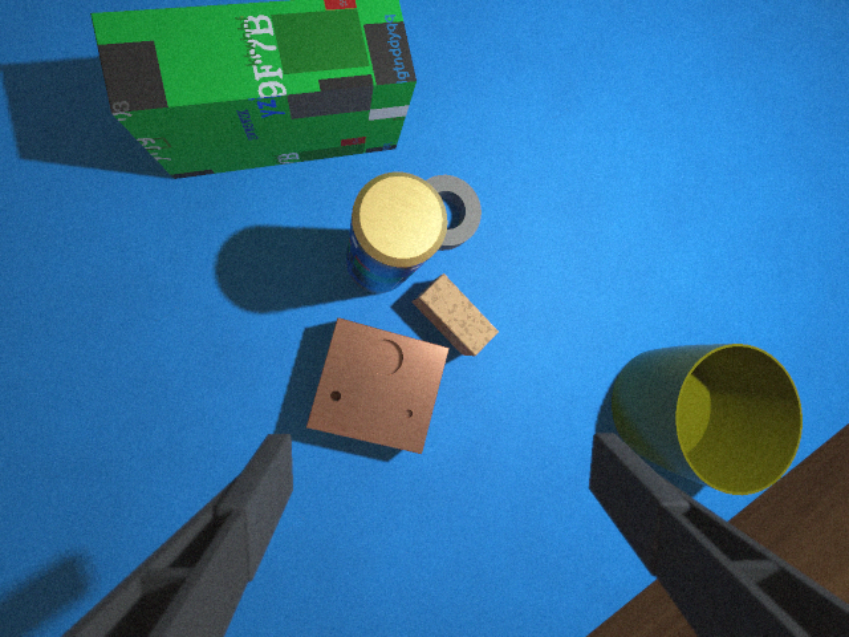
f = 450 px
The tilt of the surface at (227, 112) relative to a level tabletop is 90 degrees.
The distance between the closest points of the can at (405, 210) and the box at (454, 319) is 1.6 cm.
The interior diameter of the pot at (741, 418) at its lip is 10.7 cm.
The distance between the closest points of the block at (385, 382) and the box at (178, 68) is 13.2 cm.
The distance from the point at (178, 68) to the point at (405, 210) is 15.4 cm.
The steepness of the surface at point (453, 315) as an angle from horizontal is 0 degrees.
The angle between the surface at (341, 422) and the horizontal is 0 degrees.
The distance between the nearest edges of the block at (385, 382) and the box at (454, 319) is 1.1 cm.
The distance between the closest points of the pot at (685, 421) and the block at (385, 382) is 16.4 cm.
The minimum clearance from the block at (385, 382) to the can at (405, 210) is 2.9 cm.
